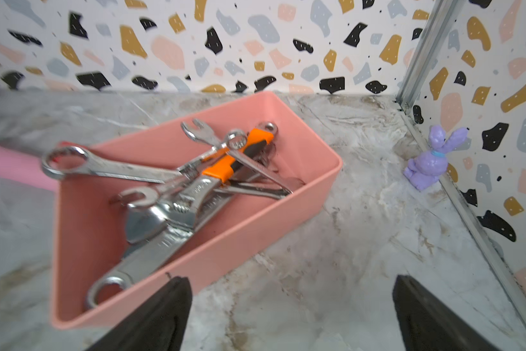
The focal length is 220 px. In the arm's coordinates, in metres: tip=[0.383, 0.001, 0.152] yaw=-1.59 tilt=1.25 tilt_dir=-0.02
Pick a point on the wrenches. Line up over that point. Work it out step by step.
Wrenches: pixel (170, 206)
Spot straight below the gripper: (291, 341)
Error right in the picture ≈ -0.114 m
Error up in the picture ≈ 0.083 m
Picture right, in the arm's axes = (cos(yaw), sin(yaw)) = (cos(-1.59), sin(-1.59)) = (-0.019, -1.000)
Picture up, in the arm's axes = (-sin(yaw), cos(yaw)) = (1.000, -0.019)
Move = error right × picture right + error up × picture up = -0.114 × (-0.019, -1.000) + 0.083 × (1.000, -0.019) = (0.085, 0.112) m
New position = tip + move = (0.383, 0.001) + (0.085, 0.112) = (0.468, 0.113) m
Distance to move = √(0.085² + 0.112²) = 0.141 m
Lined up already (within 0.02 m)? 0.141 ≥ 0.02, so no
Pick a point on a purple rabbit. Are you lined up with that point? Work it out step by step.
Purple rabbit: pixel (429, 158)
Spot straight below the gripper: (291, 341)
Error right in the picture ≈ 0.172 m
Error up in the picture ≈ 0.168 m
Picture right, in the arm's axes = (cos(yaw), sin(yaw)) = (cos(-1.59), sin(-1.59)) = (-0.019, -1.000)
Picture up, in the arm's axes = (-sin(yaw), cos(yaw)) = (1.000, -0.019)
Move = error right × picture right + error up × picture up = 0.172 × (-0.019, -1.000) + 0.168 × (1.000, -0.019) = (0.165, -0.175) m
New position = tip + move = (0.383, 0.001) + (0.165, -0.175) = (0.548, -0.174) m
Distance to move = √(0.165² + (-0.175)²) = 0.241 m
Lined up (within 0.02 m)? 0.241 ≥ 0.02, so no
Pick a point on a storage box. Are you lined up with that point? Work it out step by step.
Storage box: pixel (249, 236)
Spot straight below the gripper: (291, 341)
Error right in the picture ≈ -0.039 m
Error up in the picture ≈ 0.062 m
Picture right, in the arm's axes = (cos(yaw), sin(yaw)) = (cos(-1.59), sin(-1.59)) = (-0.019, -1.000)
Picture up, in the arm's axes = (-sin(yaw), cos(yaw)) = (1.000, -0.019)
Move = error right × picture right + error up × picture up = -0.039 × (-0.019, -1.000) + 0.062 × (1.000, -0.019) = (0.063, 0.038) m
New position = tip + move = (0.383, 0.001) + (0.063, 0.038) = (0.446, 0.039) m
Distance to move = √(0.063² + 0.038²) = 0.074 m
Lined up (within 0.02 m)? 0.074 ≥ 0.02, so no
